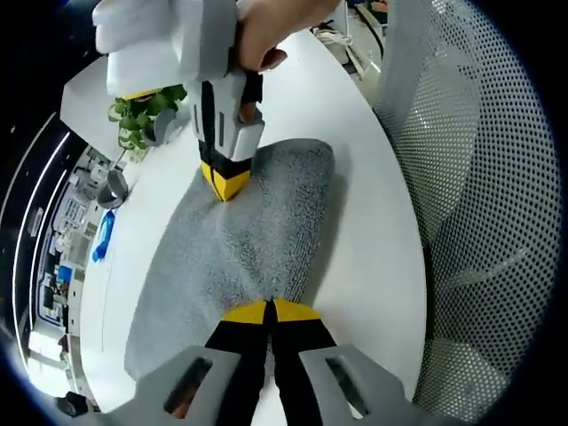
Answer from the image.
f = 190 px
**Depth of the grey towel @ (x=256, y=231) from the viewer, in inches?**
Somewhere near 5.8 inches.

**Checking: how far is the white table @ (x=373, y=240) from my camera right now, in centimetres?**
That's 11.6 centimetres.

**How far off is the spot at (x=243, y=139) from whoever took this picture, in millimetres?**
115 millimetres.

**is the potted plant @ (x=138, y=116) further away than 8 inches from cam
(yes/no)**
Yes

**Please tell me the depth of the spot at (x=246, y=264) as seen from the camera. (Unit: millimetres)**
It's 138 millimetres away.

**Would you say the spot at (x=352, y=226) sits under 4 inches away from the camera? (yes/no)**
No

